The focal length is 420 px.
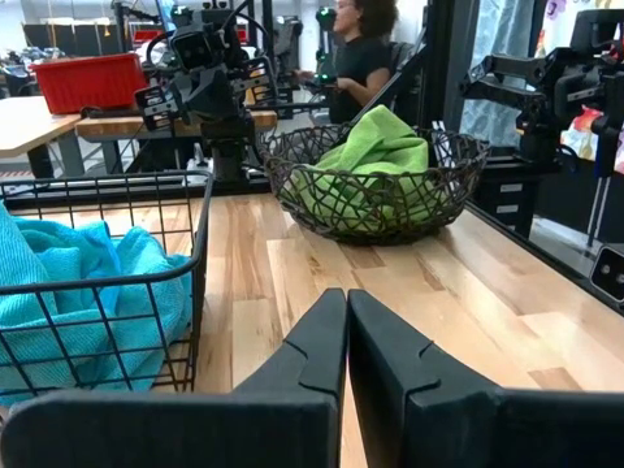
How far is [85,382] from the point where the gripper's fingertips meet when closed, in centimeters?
24.7

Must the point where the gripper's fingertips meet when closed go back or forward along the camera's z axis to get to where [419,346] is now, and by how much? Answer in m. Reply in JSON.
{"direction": "back", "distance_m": 0.037}

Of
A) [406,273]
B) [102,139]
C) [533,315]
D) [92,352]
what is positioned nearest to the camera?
[92,352]

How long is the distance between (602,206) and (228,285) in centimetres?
256.4

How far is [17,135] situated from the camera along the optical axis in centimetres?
146.0

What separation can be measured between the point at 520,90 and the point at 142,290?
2.570ft

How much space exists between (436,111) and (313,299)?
485mm

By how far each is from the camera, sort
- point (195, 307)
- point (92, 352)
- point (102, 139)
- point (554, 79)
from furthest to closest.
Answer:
point (102, 139) > point (554, 79) > point (195, 307) > point (92, 352)

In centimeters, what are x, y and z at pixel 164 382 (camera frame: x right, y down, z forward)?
(-11.6, 11.7, 32.7)

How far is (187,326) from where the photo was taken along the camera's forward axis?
381 millimetres

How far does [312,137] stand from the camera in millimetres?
718

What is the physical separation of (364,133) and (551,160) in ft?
1.518

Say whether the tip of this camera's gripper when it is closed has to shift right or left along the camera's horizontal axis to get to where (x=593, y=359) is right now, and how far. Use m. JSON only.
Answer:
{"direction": "right", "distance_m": 0.228}

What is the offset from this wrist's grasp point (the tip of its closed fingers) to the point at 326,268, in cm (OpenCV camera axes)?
(0.8, 2.0, 38.6)

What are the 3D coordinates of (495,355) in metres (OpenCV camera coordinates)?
(0.157, 0.104, 0.357)

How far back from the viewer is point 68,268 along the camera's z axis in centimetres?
30.9

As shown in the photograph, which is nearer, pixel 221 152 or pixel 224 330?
pixel 224 330

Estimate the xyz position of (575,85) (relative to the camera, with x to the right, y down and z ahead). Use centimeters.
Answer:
(38.9, -22.0, 61.9)

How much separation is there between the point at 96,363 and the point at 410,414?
27.9cm

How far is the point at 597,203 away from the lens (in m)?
2.373

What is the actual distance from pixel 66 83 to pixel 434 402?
2234mm

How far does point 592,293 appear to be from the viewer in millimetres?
436

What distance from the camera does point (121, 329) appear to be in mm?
290

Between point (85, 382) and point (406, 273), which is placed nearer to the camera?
point (85, 382)

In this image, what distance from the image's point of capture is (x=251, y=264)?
1.669ft

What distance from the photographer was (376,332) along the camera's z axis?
0.261ft

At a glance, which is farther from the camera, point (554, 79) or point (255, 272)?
point (554, 79)
